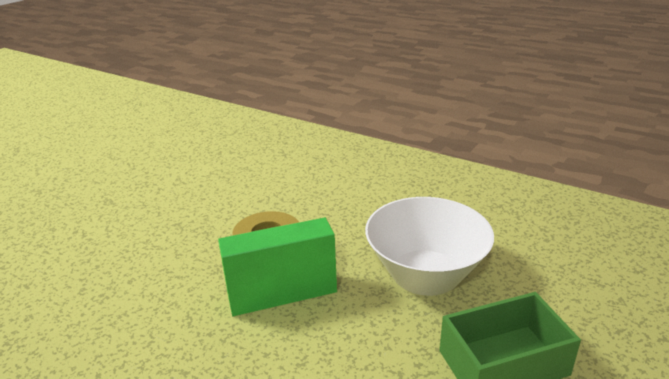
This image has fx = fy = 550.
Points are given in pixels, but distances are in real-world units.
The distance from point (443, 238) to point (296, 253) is 161 mm.
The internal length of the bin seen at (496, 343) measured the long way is 76 mm.
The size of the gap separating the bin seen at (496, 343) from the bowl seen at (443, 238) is 36 mm.
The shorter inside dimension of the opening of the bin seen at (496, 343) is 48 mm.
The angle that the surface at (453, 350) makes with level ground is 90 degrees.
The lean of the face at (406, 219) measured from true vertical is 27 degrees.
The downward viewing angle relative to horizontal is 31 degrees.
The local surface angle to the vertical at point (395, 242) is 28 degrees.
